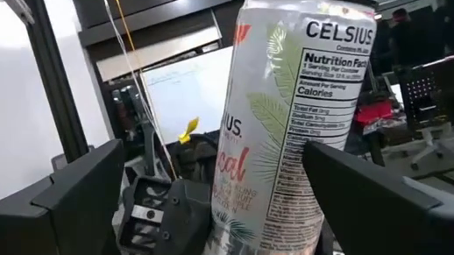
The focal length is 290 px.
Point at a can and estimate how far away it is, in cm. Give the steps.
Location: (289, 120)
Edge pixels: (222, 118), (347, 138)
Span in pixels = sqrt((347 - 222)^2 + (138 - 118)^2) = 127 px
Actual span ≈ 5.2 cm
Distance = focal length * actual span / span in pixels = 290 * 5.2 / 127 = 11.9 cm
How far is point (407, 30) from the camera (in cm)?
314.8
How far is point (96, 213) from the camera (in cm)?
8.0
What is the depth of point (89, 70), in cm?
341.3
